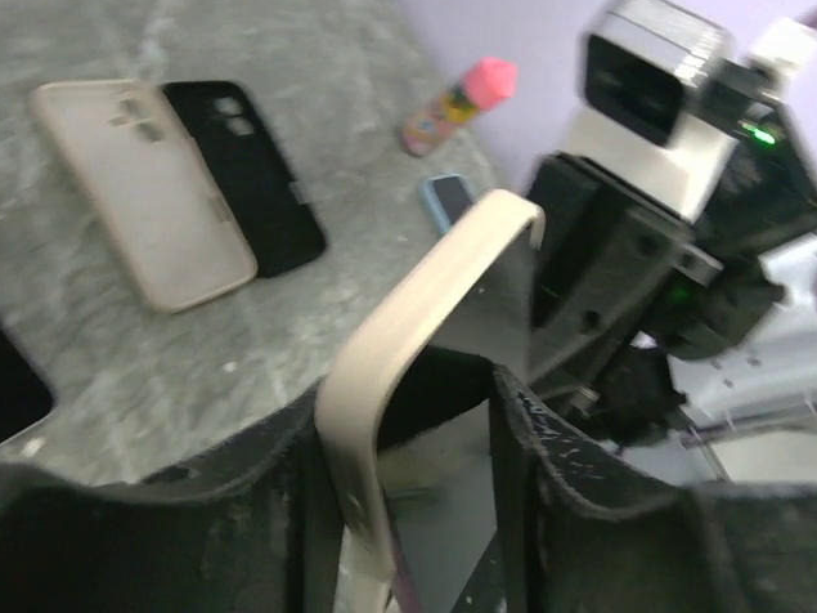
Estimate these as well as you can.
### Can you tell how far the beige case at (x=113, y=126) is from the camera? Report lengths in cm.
34.9 cm

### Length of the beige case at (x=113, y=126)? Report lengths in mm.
156 mm

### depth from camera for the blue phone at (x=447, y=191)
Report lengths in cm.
59.5 cm

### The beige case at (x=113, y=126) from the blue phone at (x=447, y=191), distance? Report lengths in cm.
32.4 cm

